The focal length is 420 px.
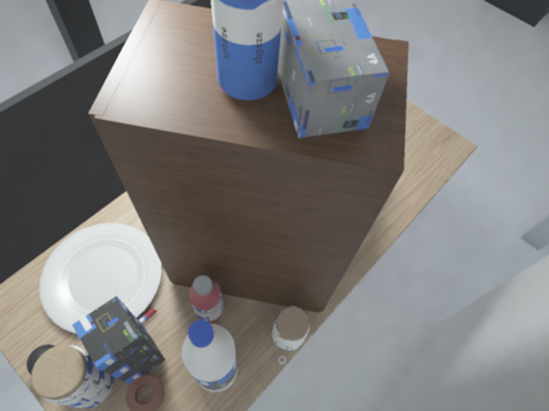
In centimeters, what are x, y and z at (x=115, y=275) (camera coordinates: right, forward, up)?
(-31.7, 83.9, -13.9)

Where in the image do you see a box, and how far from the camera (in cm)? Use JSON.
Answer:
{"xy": [328, 67], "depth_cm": 35.5}

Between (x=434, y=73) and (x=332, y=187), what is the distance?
2.413m

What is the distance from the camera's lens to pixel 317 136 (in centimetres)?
41.2

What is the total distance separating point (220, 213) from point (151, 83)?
18.0 centimetres

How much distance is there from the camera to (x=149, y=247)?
861 millimetres

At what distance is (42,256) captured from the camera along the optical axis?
2.800 ft

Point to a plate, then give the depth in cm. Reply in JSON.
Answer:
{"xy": [99, 272], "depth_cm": 83.9}

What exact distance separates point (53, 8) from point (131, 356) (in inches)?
59.68

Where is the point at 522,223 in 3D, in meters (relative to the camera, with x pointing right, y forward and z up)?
(1.210, 2.052, -0.090)

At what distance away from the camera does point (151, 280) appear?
829 mm

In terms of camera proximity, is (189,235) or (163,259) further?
(163,259)

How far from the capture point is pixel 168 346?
78.2 centimetres

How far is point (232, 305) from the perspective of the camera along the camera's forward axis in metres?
0.826

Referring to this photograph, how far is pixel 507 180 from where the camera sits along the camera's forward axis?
2.175 meters

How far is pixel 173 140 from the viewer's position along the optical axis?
0.418 metres

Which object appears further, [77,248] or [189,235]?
[77,248]

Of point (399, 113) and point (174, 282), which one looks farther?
point (174, 282)

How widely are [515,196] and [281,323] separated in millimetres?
1869
